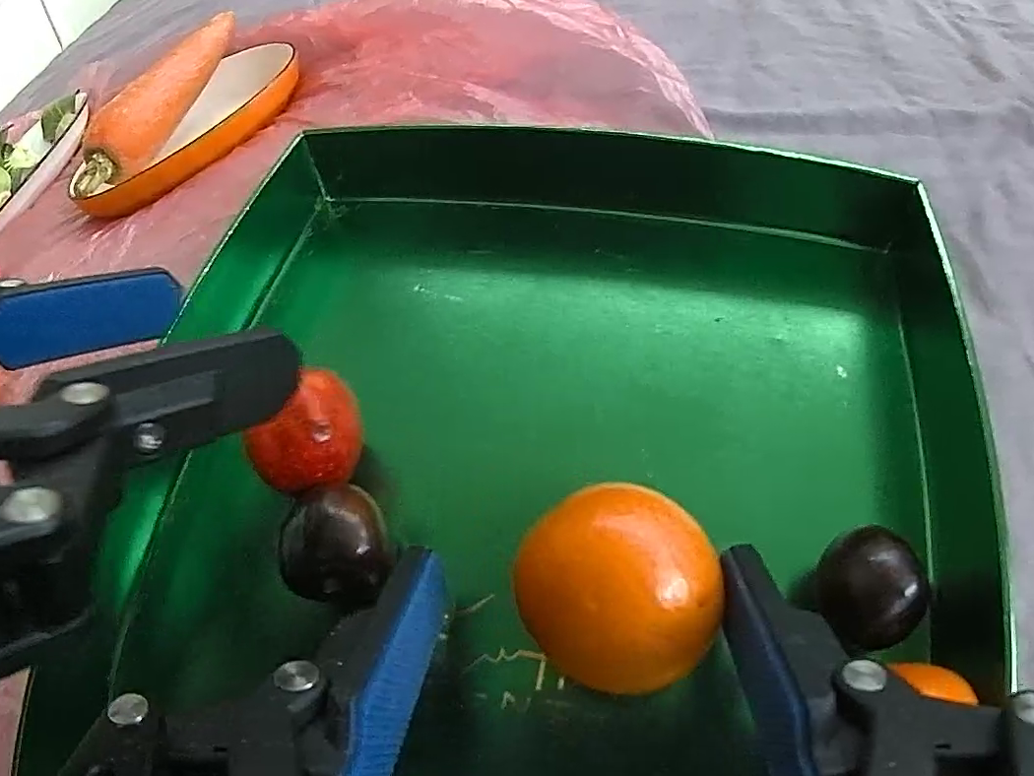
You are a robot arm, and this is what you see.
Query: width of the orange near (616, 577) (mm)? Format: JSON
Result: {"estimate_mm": 38}
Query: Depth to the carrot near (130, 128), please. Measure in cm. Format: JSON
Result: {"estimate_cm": 25.3}
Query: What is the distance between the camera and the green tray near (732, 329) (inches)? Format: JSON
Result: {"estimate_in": 6.9}
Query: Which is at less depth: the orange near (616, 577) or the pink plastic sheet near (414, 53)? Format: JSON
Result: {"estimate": "orange"}
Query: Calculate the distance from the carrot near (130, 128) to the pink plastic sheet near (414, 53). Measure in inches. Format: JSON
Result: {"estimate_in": 7.0}
